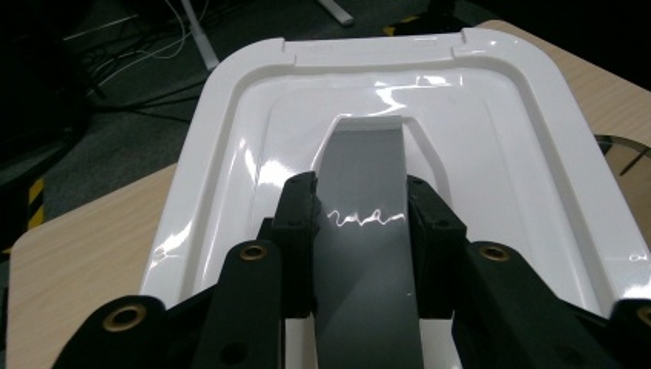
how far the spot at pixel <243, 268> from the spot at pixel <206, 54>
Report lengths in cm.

189.3 cm

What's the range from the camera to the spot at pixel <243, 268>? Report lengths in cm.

7.1 cm

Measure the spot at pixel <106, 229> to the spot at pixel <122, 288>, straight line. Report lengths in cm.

8.7 cm

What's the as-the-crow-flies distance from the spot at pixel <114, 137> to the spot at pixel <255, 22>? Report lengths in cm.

104.2 cm

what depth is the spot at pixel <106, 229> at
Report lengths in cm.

39.8 cm

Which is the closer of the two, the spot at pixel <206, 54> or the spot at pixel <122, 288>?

The spot at pixel <122, 288>

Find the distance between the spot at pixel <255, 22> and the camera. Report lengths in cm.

195.6 cm

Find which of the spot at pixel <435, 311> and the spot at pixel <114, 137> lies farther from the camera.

The spot at pixel <114, 137>

